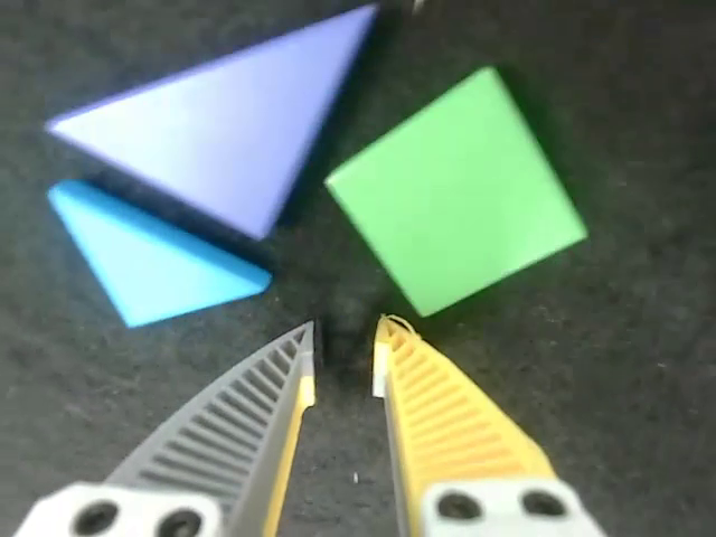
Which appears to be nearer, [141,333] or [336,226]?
[336,226]

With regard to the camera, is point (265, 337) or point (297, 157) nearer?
point (297, 157)

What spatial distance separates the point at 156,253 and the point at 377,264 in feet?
0.198

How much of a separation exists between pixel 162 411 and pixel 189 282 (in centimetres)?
5.8

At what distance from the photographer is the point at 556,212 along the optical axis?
0.124m

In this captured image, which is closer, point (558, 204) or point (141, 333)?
point (558, 204)

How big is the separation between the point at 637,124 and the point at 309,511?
0.162 m

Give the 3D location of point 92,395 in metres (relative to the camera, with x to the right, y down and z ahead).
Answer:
(-0.086, 0.045, 0.173)

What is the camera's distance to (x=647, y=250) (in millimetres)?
132

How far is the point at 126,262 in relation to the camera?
0.140 m

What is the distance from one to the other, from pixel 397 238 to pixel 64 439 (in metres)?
0.143

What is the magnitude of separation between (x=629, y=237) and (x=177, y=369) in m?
0.138

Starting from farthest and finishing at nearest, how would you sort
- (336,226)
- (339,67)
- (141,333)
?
1. (141,333)
2. (336,226)
3. (339,67)

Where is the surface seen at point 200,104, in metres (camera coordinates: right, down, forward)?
(-0.035, -0.038, 0.122)

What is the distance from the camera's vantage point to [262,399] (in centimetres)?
10.1

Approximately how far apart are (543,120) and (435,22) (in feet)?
0.113

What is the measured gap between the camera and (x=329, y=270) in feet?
0.476

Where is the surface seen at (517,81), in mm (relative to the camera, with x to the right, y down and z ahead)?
(40, -42, 120)

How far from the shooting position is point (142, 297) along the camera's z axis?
0.472ft

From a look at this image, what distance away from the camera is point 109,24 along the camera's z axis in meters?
0.125

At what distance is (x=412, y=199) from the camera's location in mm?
126

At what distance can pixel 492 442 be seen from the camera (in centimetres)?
9.0

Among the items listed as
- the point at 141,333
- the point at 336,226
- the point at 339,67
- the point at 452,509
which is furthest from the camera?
the point at 141,333
